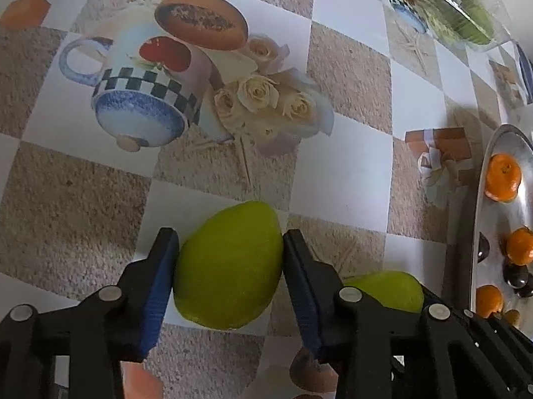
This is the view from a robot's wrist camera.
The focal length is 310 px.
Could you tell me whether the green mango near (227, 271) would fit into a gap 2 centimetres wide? no
